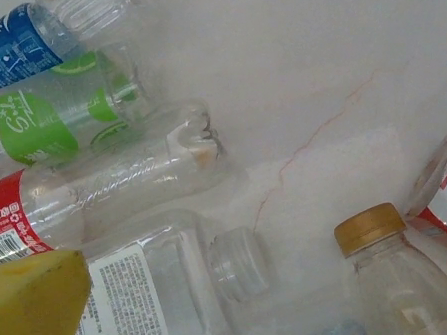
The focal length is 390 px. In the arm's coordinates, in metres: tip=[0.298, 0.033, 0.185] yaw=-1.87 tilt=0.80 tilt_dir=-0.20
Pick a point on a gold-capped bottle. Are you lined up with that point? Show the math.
Gold-capped bottle: pixel (403, 286)
Spot straight below the gripper: (304, 267)
Offset right in the picture ~ 0.055 m
Offset up in the picture ~ -0.009 m
Picture right, in the arm's axes = (cos(yaw), sin(yaw)) = (cos(-1.87), sin(-1.87)) = (-0.295, -0.956)
Picture up, in the arm's axes = (-sin(yaw), cos(yaw)) = (0.956, -0.295)
Move = offset right * picture right + offset up * picture up = 0.055 * (-0.295, -0.956) + (-0.009) * (0.956, -0.295) = (-0.025, -0.050) m
New position = tip + move = (0.298, 0.033) + (-0.025, -0.050) = (0.273, -0.017) m
Length of the move = sqrt((-0.025)**2 + (-0.050)**2) = 0.056 m
Lined up (within 0.02 m)? 0.056 >= 0.02, so no
